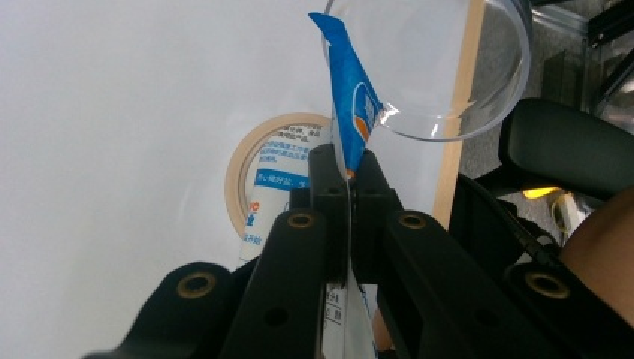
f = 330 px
Operator: Based on this photo, what's the distance between the tape roll at column 245, row 162 and the bowl at column 449, row 68?
Robot: That's roughly 9.3 inches.
Operator: Verify: the bowl at column 449, row 68 has smaller depth from the camera than the tape roll at column 245, row 162.
Robot: no
Operator: camera to the point at column 71, row 109 distance pls
Robot: Roughly 9.2 inches.
